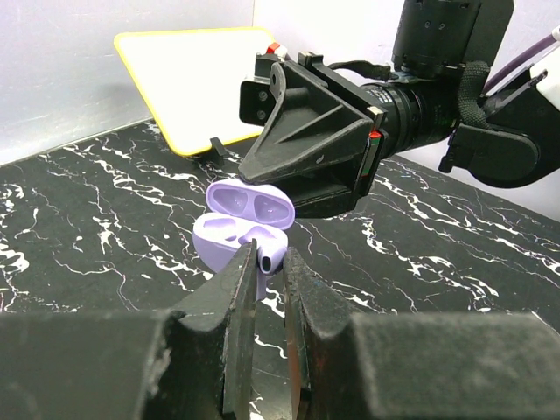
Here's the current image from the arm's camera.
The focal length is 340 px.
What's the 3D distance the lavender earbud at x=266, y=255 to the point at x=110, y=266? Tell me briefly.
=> It's about 256 mm.
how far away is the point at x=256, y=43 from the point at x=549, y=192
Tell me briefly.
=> That's roughly 544 mm.
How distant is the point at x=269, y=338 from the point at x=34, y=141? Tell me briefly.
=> Looks like 449 mm.
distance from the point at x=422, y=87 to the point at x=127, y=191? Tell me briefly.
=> I get 356 mm.
